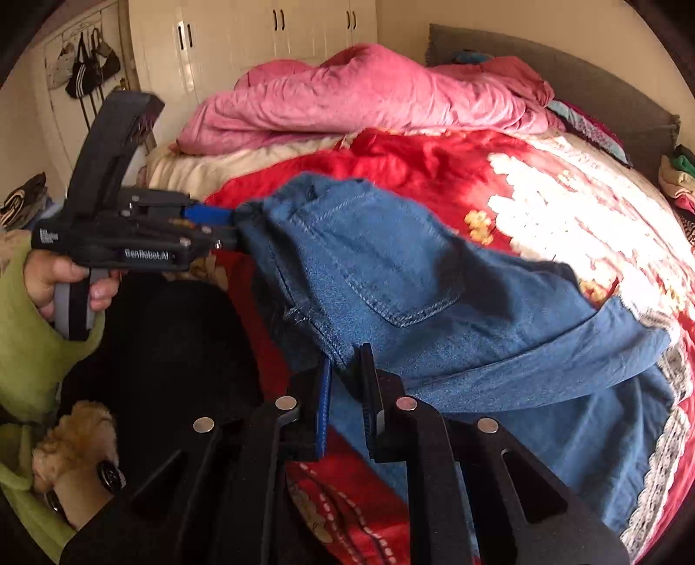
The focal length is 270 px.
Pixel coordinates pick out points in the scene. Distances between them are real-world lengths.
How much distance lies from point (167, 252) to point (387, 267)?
13.6 cm

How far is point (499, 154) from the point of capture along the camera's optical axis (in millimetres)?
356

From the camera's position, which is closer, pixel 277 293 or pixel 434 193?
pixel 277 293

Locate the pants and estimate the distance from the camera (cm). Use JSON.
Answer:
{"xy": [390, 269], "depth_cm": 16.7}

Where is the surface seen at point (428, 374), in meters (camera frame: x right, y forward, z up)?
(0.042, 0.125, -0.045)

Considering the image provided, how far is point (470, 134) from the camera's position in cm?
53.0

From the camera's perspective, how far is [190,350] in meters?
0.18

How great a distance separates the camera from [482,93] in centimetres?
55.9

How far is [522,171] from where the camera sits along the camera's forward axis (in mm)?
331

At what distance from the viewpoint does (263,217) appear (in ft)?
0.57

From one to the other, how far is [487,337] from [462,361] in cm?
2.0

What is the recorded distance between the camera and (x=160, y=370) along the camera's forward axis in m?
0.16

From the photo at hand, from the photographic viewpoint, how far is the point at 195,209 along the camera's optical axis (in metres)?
0.20

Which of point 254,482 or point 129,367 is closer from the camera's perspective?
point 254,482

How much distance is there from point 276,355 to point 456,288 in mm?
138

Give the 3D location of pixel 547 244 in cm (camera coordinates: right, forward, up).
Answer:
(22.7, 23.4, 4.6)

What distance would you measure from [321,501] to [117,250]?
0.705ft

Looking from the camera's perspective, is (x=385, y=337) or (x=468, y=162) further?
(x=468, y=162)
